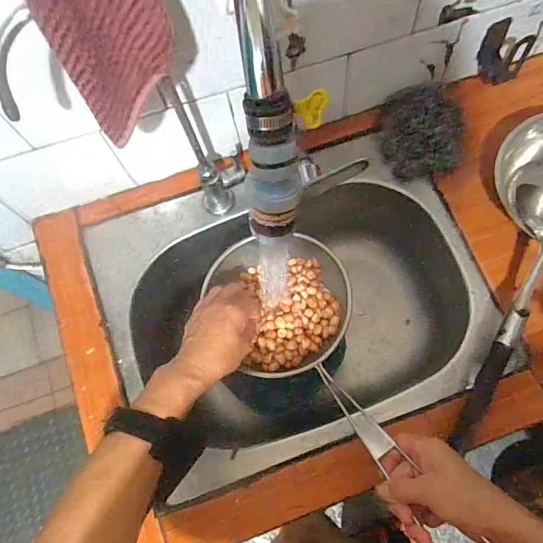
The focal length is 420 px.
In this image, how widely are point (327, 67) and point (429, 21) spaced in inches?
5.18

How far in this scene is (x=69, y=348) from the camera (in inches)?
20.54

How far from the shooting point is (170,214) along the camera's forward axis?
1.962 feet

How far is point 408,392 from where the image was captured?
1.577 feet

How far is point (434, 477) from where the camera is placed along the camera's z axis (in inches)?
12.84

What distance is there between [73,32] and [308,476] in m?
0.444

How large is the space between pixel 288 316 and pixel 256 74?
271 millimetres

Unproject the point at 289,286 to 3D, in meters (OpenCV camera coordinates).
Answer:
(0.023, 0.020, 0.506)

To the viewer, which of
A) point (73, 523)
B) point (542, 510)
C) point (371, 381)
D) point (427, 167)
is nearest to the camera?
point (73, 523)

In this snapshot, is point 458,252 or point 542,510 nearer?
point 458,252

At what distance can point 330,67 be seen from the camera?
0.537 m

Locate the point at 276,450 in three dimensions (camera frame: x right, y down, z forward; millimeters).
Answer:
(7, 207, 466)

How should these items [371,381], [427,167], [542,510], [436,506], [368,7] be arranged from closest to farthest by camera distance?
[436,506]
[368,7]
[427,167]
[371,381]
[542,510]

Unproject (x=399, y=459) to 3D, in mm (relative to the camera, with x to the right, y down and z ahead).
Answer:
(121, 176, 368)

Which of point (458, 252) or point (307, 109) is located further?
point (458, 252)

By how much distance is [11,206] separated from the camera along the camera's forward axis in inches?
22.36

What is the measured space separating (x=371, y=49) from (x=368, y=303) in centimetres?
36.0

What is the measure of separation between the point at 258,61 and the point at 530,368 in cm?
43.5

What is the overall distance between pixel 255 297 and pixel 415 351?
0.298 meters

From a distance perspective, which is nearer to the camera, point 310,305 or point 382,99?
point 310,305

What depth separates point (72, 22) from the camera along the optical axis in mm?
315

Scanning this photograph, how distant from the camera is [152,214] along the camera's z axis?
1.963 feet

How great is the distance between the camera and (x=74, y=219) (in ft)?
1.944
